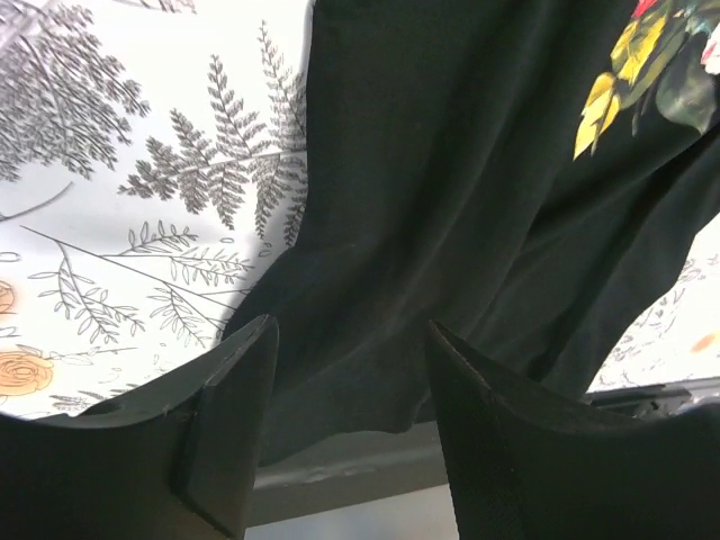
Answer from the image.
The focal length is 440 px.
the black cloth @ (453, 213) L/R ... Right.
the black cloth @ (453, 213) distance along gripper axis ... 2.1 inches.
